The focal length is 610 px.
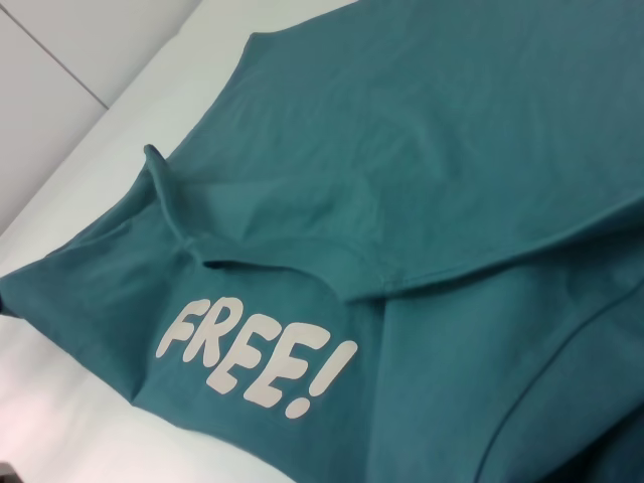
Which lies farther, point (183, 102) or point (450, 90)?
point (183, 102)

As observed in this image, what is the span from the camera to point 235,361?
36.9 centimetres

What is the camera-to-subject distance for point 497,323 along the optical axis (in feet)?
0.884

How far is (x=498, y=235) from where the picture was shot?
0.310 meters

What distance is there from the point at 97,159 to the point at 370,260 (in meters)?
0.583

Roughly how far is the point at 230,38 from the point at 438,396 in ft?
2.125

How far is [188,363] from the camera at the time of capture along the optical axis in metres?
0.399

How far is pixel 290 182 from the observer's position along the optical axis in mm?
463

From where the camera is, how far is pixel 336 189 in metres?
0.422

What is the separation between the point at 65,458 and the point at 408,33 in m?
0.416

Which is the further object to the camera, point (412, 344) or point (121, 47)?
point (121, 47)

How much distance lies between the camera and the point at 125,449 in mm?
405

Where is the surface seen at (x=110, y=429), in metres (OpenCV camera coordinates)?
(-0.152, 0.129, 0.428)

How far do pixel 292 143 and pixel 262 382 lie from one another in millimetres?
229

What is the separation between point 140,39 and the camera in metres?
0.976

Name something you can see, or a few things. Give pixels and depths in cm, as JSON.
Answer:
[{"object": "shirt", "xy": [453, 151], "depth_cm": 37.5}]

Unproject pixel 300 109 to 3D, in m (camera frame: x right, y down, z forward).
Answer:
(-0.024, -0.118, 0.534)
